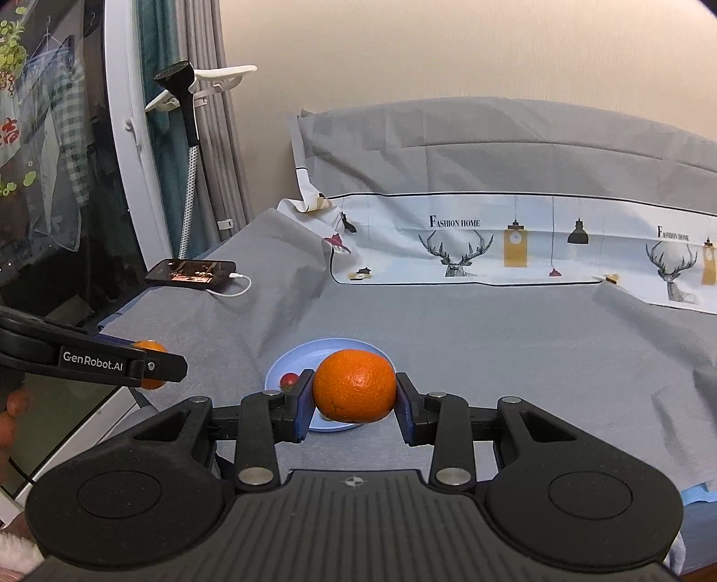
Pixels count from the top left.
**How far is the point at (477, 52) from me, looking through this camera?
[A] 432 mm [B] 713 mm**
[B]

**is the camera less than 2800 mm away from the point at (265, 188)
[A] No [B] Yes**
[B]

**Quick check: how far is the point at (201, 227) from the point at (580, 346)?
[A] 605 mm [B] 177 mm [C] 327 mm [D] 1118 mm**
[D]

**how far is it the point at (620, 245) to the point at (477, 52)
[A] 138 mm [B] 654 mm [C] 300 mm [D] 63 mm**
[B]

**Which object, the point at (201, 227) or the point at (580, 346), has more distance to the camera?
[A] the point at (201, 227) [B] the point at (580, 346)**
[A]

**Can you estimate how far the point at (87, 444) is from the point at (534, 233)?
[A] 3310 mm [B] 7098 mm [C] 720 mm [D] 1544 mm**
[D]

